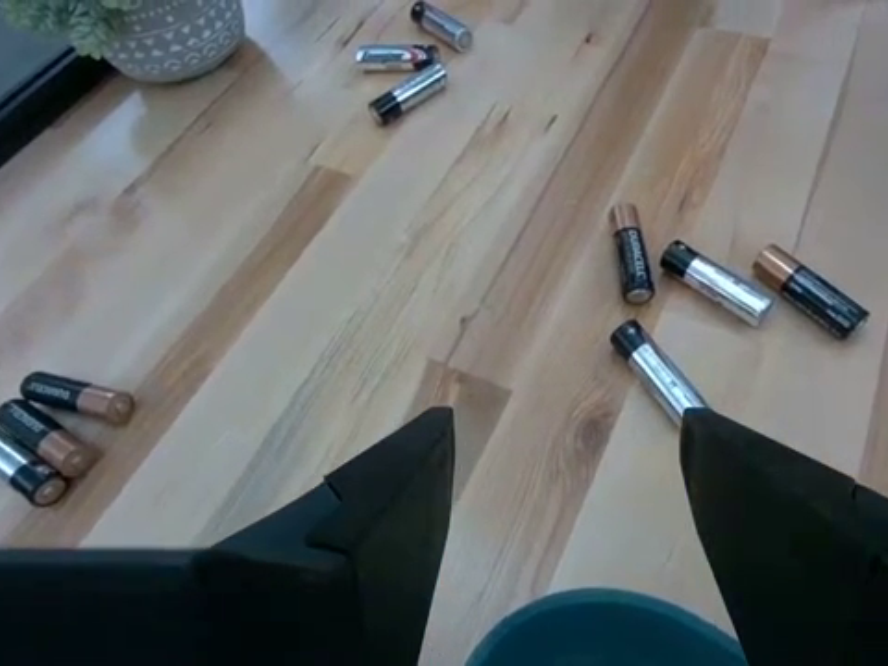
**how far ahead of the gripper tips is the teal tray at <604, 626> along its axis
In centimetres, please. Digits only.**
1.1

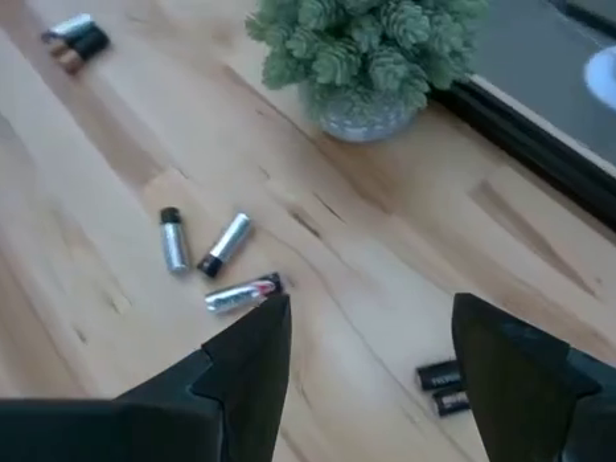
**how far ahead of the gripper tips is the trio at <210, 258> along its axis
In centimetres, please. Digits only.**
16.4

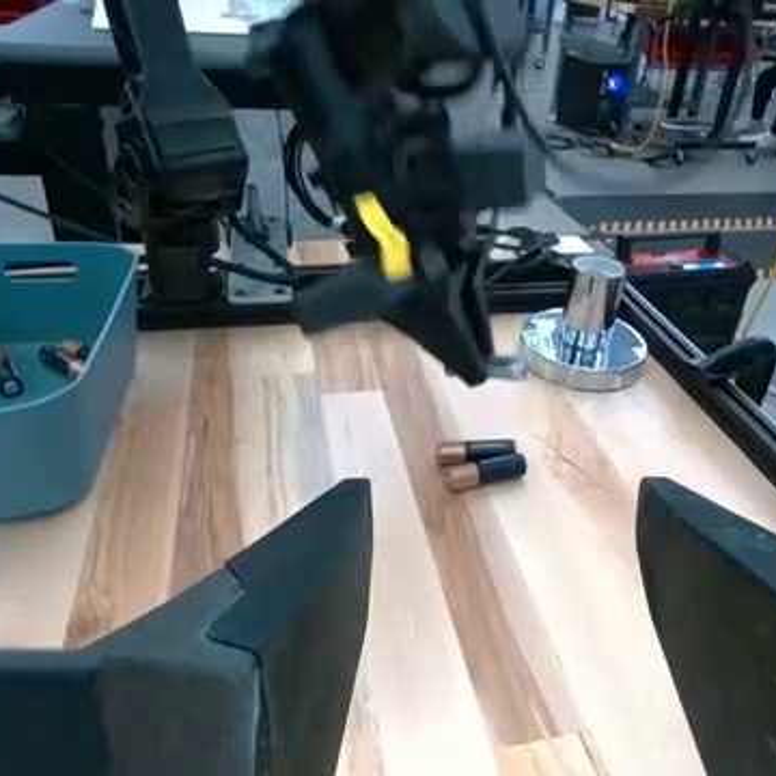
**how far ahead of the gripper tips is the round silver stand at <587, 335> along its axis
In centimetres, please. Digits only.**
41.8

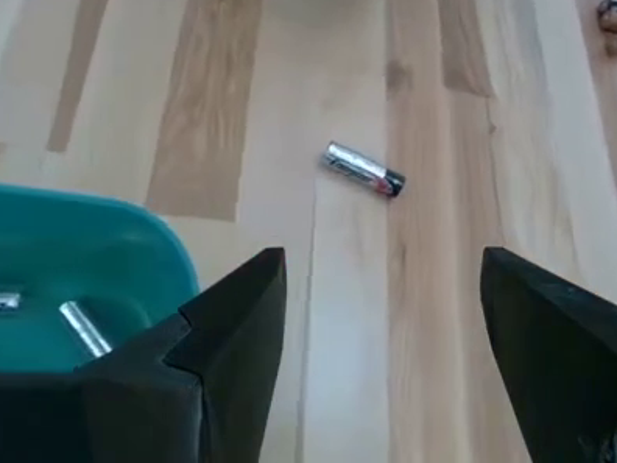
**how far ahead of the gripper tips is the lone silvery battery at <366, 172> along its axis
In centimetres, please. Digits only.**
18.2

